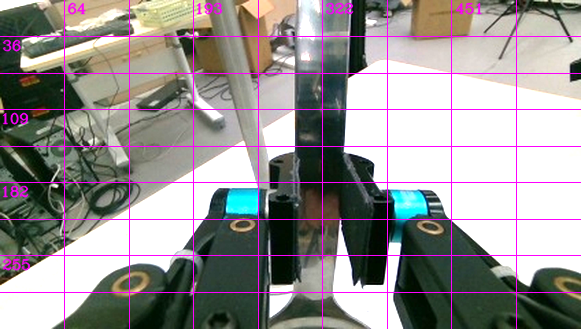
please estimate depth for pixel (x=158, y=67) 1.80 m
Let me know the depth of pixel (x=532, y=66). 1.88 m
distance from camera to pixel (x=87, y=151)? 1.76 m
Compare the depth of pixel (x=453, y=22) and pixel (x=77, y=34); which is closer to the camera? pixel (x=77, y=34)
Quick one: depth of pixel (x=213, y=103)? 2.07 m
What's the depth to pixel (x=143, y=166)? 1.62 m
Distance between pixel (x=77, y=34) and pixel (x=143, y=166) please 0.68 m
